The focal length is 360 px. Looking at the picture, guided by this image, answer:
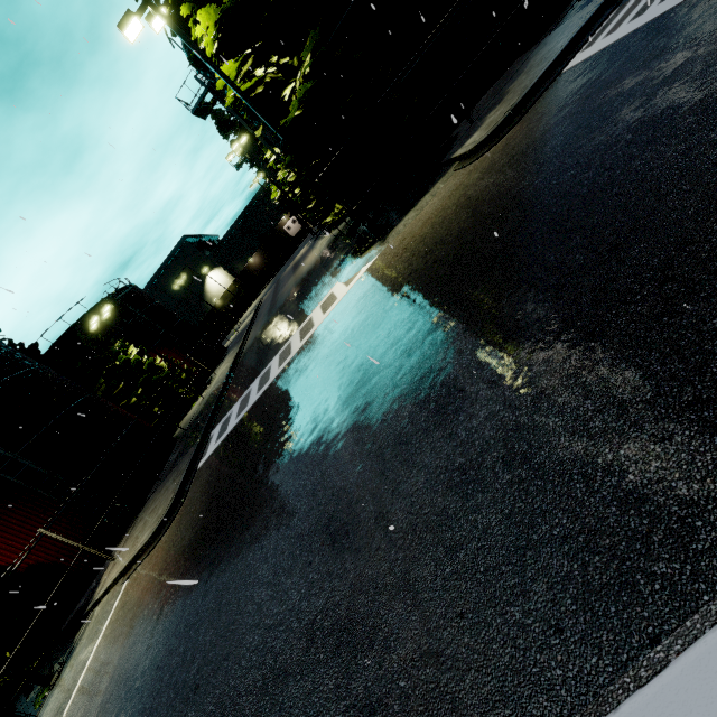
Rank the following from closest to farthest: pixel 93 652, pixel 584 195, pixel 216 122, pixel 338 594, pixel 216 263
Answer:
pixel 338 594
pixel 584 195
pixel 93 652
pixel 216 122
pixel 216 263

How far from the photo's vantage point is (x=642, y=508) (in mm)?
2408

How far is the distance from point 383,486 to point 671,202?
459 cm

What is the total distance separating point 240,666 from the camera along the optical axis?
184 inches

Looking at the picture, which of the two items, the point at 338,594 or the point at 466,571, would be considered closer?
the point at 466,571

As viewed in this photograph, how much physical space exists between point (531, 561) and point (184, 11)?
1661 cm

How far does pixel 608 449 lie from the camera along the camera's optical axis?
9.19 feet

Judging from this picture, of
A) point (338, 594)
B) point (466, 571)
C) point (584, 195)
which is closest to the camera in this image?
point (466, 571)

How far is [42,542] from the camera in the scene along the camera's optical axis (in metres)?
15.9

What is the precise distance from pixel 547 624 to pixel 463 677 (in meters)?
0.76

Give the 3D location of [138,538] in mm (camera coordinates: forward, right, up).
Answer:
(13633, -8371, -6838)

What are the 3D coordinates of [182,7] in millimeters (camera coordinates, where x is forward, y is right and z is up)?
(11188, -5506, 10960)

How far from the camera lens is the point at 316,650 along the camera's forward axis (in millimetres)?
3840

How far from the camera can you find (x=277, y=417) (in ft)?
33.6

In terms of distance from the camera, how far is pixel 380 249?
13055 millimetres

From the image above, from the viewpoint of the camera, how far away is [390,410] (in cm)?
569

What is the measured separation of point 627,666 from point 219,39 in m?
17.7

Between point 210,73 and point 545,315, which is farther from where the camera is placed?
point 210,73

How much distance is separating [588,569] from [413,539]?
5.58ft

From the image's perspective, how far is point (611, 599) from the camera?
2.25 meters

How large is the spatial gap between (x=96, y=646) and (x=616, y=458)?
13983 millimetres

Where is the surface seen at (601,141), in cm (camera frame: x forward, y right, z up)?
(576, 390, 348)

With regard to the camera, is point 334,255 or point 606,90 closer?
point 606,90
